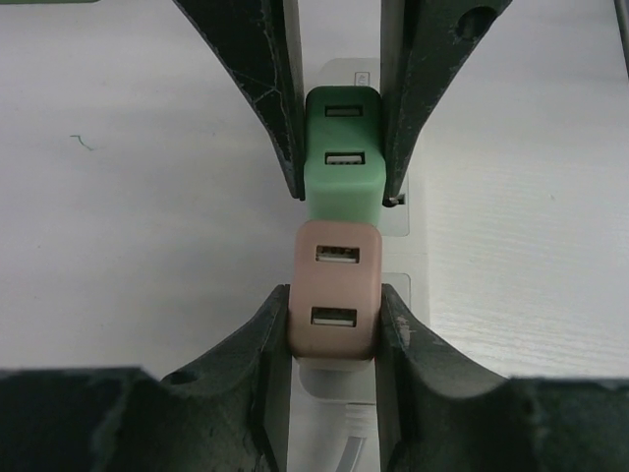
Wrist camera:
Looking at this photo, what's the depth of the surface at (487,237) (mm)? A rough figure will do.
I'd say 205 mm.

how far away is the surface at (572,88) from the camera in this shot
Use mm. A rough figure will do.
Maybe 241 mm.

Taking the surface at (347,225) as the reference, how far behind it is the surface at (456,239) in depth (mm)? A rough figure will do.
81 mm farther.

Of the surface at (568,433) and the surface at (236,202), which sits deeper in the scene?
Farther: the surface at (236,202)

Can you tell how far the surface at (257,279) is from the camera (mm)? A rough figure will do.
Approximately 201 mm.

